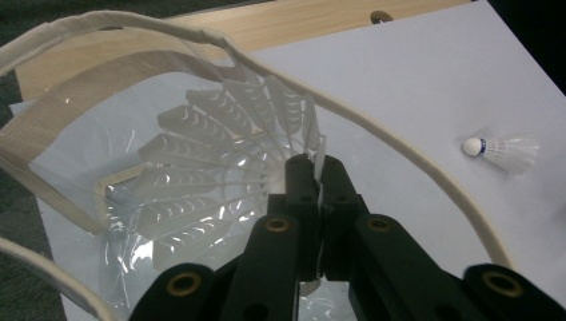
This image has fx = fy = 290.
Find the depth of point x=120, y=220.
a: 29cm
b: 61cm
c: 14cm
a: 29cm
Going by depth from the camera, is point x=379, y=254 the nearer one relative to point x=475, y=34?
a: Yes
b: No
a: Yes
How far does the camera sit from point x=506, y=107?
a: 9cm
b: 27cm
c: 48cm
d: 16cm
c: 48cm
